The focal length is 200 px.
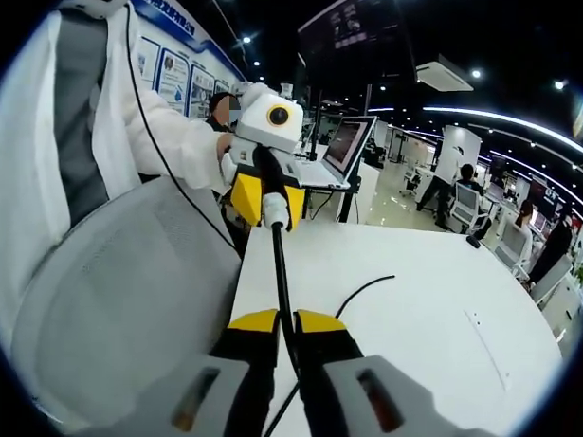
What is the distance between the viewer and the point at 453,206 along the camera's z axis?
7.251ft

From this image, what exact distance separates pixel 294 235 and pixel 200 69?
2.584 meters

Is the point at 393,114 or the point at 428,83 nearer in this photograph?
the point at 428,83

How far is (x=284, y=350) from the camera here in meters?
0.267

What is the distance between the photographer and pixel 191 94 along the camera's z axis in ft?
6.000

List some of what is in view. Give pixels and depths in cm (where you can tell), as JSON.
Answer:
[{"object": "gland", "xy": [275, 212], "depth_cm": 15.3}, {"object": "cable", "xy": [281, 278]}]

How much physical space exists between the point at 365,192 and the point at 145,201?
2.051 meters

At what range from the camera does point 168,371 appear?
16.5 cm

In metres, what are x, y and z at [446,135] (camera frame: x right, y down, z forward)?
(3.941, -2.131, 3.583)

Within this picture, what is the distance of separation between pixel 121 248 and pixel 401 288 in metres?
0.550

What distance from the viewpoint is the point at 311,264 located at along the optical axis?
475 mm

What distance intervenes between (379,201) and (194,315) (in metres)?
3.542

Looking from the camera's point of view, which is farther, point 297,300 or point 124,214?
point 297,300

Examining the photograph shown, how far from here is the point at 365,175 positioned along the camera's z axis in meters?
1.914

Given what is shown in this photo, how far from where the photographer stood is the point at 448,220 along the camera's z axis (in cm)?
260.5

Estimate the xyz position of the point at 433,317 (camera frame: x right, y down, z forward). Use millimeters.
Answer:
(327, 224, 329)

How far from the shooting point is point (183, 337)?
0.220m

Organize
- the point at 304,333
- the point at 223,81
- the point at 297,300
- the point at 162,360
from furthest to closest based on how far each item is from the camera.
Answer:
the point at 223,81
the point at 297,300
the point at 162,360
the point at 304,333
